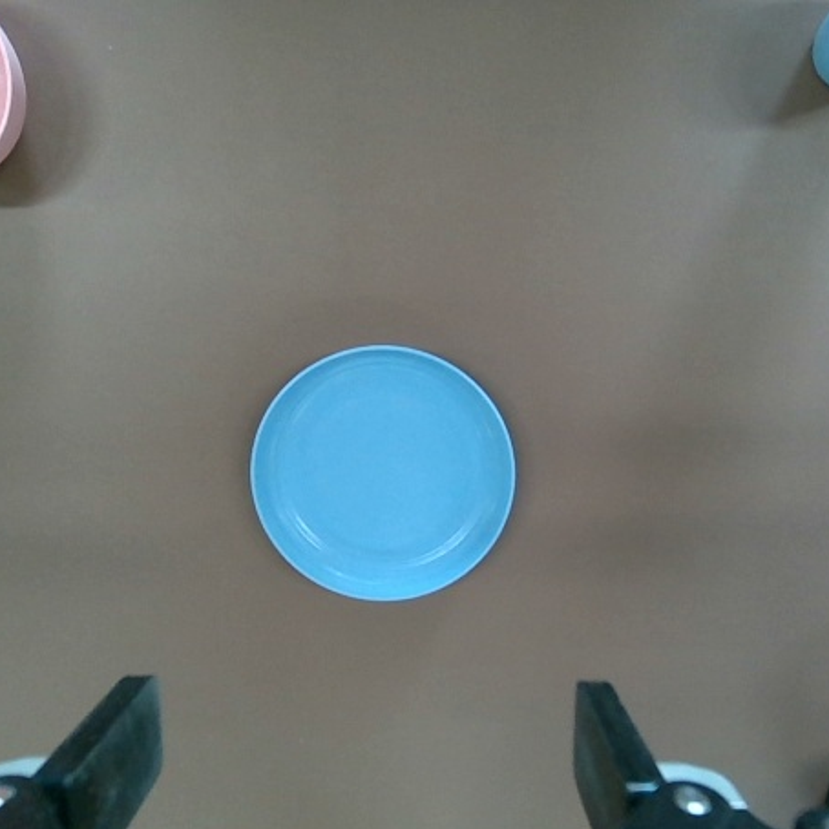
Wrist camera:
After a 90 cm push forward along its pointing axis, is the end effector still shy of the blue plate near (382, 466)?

no

